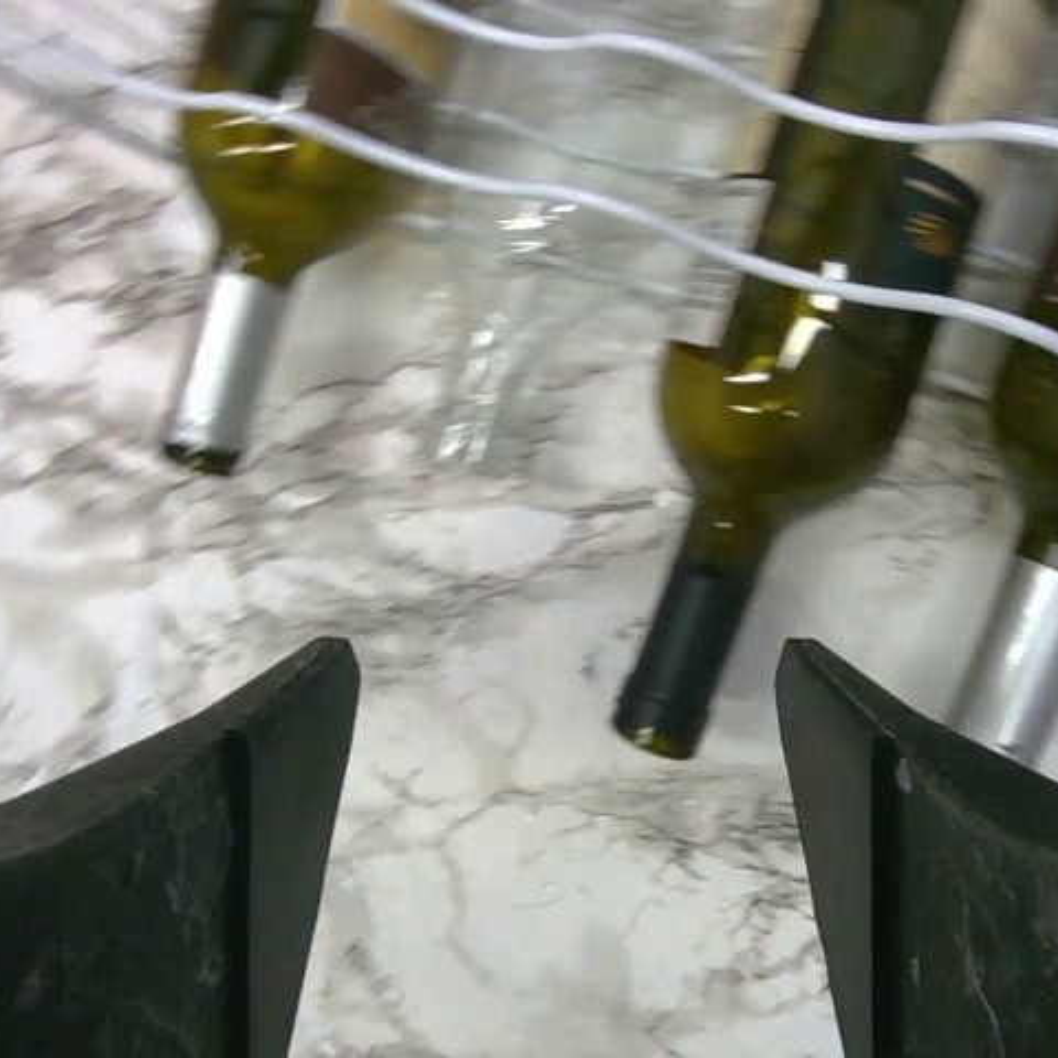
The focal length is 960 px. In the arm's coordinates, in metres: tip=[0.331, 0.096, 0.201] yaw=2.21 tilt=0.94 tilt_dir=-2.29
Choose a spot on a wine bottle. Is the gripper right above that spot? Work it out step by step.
Wine bottle: pixel (790, 364)
Going straight down, the gripper lands at: (719, 614)
Error right in the picture ≈ 0.025 m
Error up in the picture ≈ 0.067 m
Picture right, in the arm's axes = (cos(yaw), sin(yaw)) = (cos(2.21), sin(2.21)) = (-0.597, 0.803)
Picture up, in the arm's axes = (-sin(yaw), cos(yaw)) = (-0.803, -0.597)
Move = error right · picture right + error up · picture up = 0.025 · (-0.597, 0.803) + 0.067 · (-0.803, -0.597) = (-0.069, -0.020) m
Target = tip + move = (0.331, 0.096) + (-0.069, -0.020) = (0.262, 0.076) m
Length of the move = √((-0.069)² + (-0.020)²) = 0.072 m
Lined up (within 0.02 m)? 0.072 ≥ 0.02, so no
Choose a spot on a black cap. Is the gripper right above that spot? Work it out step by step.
Black cap: pixel (660, 717)
Going straight down, the gripper lands at: (719, 614)
Error right in the picture ≈ -0.019 m
Error up in the picture ≈ -0.031 m
Picture right, in the arm's axes = (cos(yaw), sin(yaw)) = (cos(2.21), sin(2.21)) = (-0.597, 0.803)
Picture up, in the arm's axes = (-sin(yaw), cos(yaw)) = (-0.803, -0.597)
Move = error right · picture right + error up · picture up = -0.019 · (-0.597, 0.803) + (-0.031) · (-0.803, -0.597) = (0.036, 0.003) m
Target = tip + move = (0.331, 0.096) + (0.036, 0.003) = (0.367, 0.099) m
Length of the move = √(0.036² + 0.003²) = 0.036 m
Lined up (within 0.02 m)? 0.036 ≥ 0.02, so no
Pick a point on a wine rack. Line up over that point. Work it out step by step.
Wine rack: pixel (82, 54)
Going straight down, the gripper lands at: (719, 614)
Error right in the picture ≈ -0.272 m
Error up in the picture ≈ 0.233 m
Picture right, in the arm's axes = (cos(yaw), sin(yaw)) = (cos(2.21), sin(2.21)) = (-0.597, 0.803)
Picture up, in the arm's axes = (-sin(yaw), cos(yaw)) = (-0.803, -0.597)
Move = error right · picture right + error up · picture up = -0.272 · (-0.597, 0.803) + 0.233 · (-0.803, -0.597) = (-0.025, -0.358) m
Target = tip + move = (0.331, 0.096) + (-0.025, -0.358) = (0.306, -0.262) m
Length of the move = √((-0.025)² + (-0.358)²) = 0.359 m
Already lined up (within 0.02 m)? 0.359 ≥ 0.02, so no
